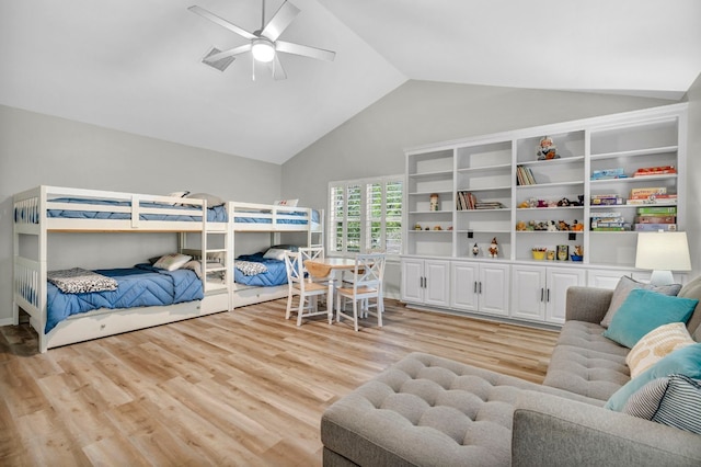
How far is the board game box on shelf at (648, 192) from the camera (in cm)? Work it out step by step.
Opposite edges: (630, 194), (667, 191)
True span ≈ 39.8 cm
Span in the image = √((667 − 630)² + (194 − 191)²) = 37 px
Focal length ≈ 330 px
Depth = focal length × true span ÷ span in the image = 330 × 39.8 ÷ 37 = 355.0 cm
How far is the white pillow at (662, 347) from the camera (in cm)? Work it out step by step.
Opposite edges: (625, 363), (686, 328)
True span ≈ 35.0 cm
Span in the image = √((686 − 625)² + (363 − 328)²) = 70 px
Depth = focal length × true span ÷ span in the image = 330 × 35.0 ÷ 70 = 165.0 cm
